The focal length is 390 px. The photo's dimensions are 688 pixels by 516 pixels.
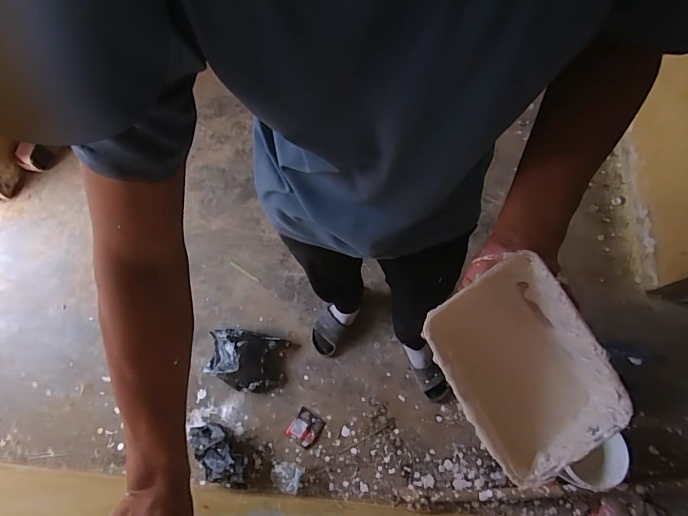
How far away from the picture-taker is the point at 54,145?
1.459 meters

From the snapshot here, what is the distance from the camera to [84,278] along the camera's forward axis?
1.332 metres

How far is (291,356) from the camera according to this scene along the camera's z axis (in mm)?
1265

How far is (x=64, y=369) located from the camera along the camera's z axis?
4.031ft

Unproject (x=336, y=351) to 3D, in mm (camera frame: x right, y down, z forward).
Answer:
(-23, 301, 1272)

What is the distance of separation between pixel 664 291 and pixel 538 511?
31.66 inches

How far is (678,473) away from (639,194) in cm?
85.3

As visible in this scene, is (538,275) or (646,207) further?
(646,207)

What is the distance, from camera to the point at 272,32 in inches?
9.64

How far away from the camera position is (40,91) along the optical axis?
140.0 cm

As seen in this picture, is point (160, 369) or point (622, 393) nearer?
point (622, 393)

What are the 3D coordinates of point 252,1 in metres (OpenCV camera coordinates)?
(-0.053, -0.148, 0.227)

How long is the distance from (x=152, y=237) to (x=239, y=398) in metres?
0.989

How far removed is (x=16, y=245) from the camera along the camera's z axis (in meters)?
1.339

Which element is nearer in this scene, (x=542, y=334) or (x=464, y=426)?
(x=542, y=334)

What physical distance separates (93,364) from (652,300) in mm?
1841

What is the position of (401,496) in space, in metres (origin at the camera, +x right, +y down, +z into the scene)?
(0.163, 0.676, 1.115)

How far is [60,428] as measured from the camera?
1.160m

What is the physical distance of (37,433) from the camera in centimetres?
114.9

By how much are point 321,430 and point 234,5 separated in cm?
116.9

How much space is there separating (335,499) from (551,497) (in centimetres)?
61.5

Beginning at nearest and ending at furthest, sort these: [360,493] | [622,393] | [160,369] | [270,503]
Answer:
[622,393] → [160,369] → [270,503] → [360,493]

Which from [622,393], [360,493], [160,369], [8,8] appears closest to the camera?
[622,393]
